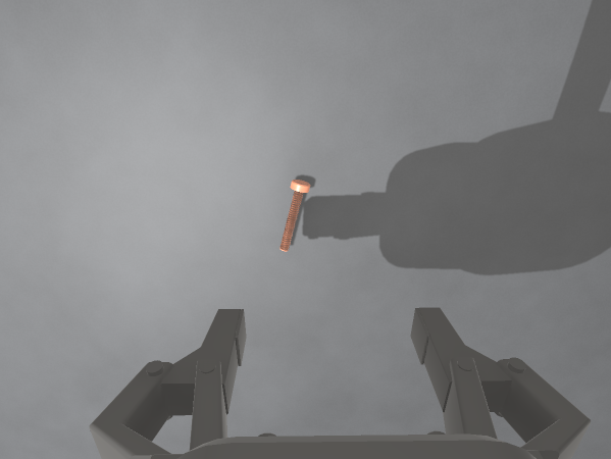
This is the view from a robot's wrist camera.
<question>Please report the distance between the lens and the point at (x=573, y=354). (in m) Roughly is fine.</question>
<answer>0.22 m</answer>
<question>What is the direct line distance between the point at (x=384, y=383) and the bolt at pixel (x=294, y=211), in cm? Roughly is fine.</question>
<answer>13 cm</answer>
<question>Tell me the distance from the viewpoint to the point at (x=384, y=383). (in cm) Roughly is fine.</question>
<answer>23 cm</answer>
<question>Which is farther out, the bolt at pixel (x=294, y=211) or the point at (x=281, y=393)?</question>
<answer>the point at (x=281, y=393)</answer>
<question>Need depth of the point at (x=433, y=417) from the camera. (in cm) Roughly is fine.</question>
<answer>24 cm</answer>
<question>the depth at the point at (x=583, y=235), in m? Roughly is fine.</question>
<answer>0.19 m</answer>
